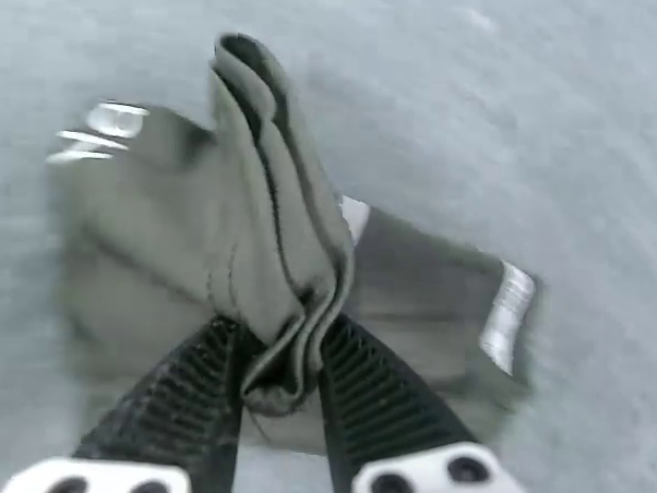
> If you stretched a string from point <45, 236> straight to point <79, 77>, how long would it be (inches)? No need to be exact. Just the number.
3
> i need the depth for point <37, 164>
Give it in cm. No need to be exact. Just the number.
21
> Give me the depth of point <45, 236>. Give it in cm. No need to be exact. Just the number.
21
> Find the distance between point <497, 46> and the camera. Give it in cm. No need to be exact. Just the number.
25
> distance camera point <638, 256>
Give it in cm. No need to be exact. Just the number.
26
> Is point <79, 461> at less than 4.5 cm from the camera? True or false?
False.
